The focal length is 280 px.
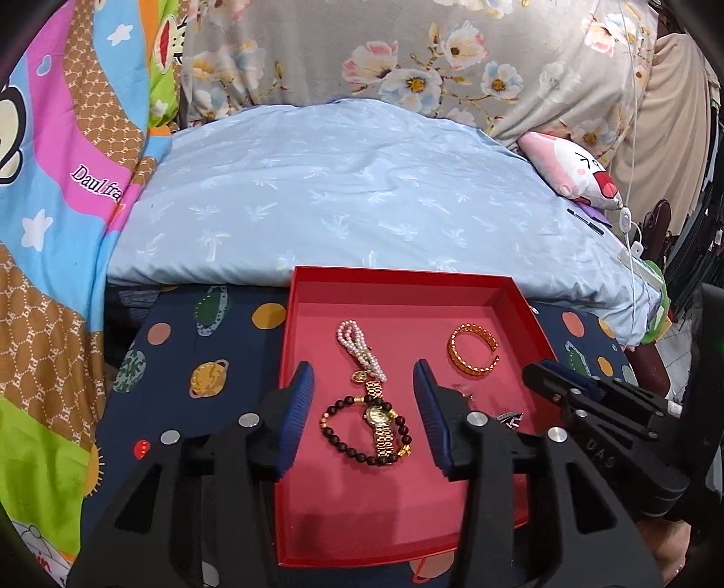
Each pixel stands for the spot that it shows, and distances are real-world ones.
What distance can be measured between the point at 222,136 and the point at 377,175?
1.434 feet

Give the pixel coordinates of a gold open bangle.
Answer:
(473, 354)

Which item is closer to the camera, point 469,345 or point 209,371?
point 209,371

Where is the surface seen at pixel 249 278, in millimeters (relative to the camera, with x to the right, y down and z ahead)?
(-117, -16, 272)

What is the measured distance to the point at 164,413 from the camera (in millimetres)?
179

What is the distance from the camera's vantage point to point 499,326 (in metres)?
0.297

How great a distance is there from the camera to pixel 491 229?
15.75 inches

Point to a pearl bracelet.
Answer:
[356,346]

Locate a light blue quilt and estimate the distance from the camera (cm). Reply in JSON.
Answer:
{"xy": [344, 194], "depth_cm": 39.4}

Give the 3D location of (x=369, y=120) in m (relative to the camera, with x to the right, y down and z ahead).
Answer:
(0.024, -0.552, 0.761)

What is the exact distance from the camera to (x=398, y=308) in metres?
0.296

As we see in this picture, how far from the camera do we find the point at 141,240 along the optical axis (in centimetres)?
26.5

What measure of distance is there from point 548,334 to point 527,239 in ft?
0.585

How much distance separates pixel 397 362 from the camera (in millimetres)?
251

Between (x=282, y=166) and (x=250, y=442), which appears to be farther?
(x=282, y=166)

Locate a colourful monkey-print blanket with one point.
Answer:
(49, 217)

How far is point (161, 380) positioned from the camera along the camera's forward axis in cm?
20.0

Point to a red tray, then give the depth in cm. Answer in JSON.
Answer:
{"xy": [402, 524], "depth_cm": 14.9}

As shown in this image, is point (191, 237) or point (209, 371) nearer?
point (209, 371)

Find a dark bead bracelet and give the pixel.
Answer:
(348,444)

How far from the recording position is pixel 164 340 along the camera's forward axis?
0.230 m

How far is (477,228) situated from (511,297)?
5.81 inches

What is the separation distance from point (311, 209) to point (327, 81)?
28.64 inches
